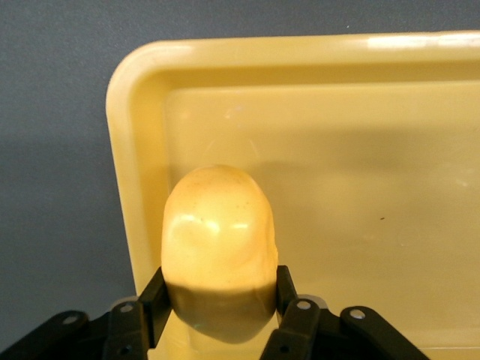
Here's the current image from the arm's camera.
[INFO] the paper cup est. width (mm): Paper cup not visible.
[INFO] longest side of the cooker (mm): Not in the image.
